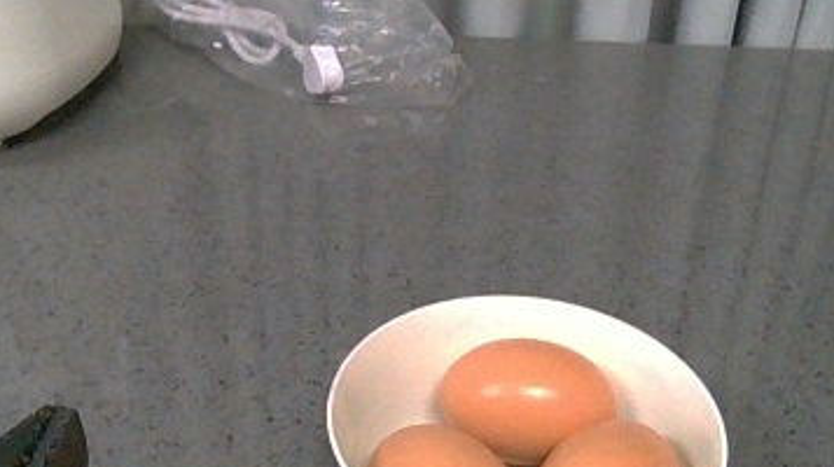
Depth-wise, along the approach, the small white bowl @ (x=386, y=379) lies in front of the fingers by 169 millimeters.
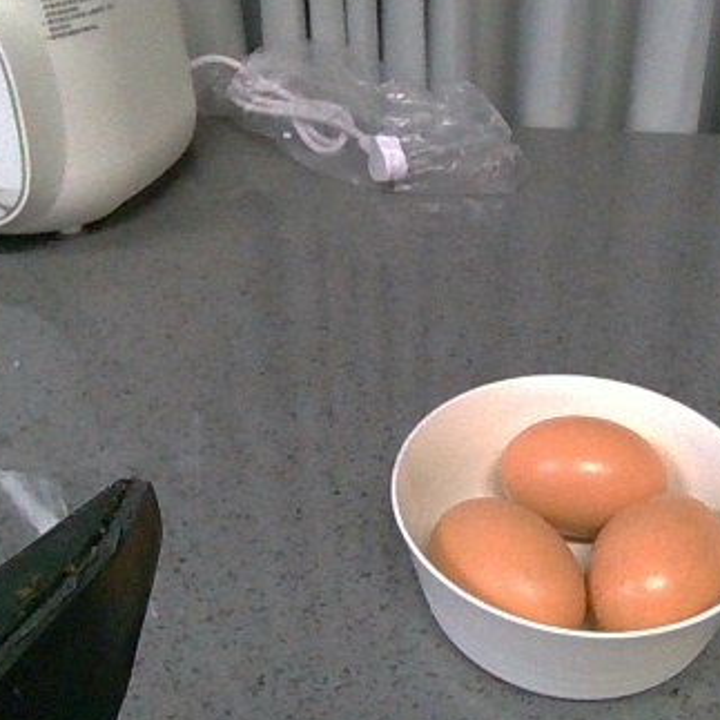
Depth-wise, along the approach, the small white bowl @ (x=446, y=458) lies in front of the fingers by 167 millimeters.
